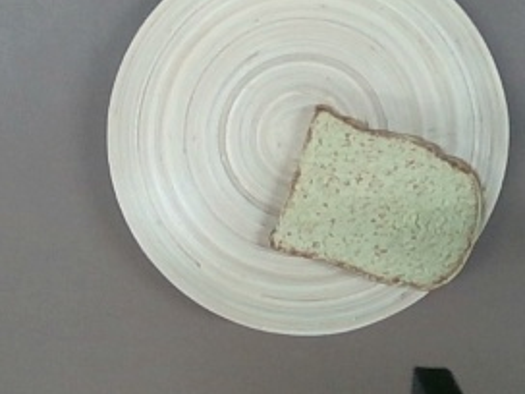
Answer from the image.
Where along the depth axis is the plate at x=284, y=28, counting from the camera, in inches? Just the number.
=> 22.9
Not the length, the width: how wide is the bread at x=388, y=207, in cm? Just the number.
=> 13.9
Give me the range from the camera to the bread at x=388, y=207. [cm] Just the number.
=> 56.9
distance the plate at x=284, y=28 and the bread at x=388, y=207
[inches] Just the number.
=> 6.3
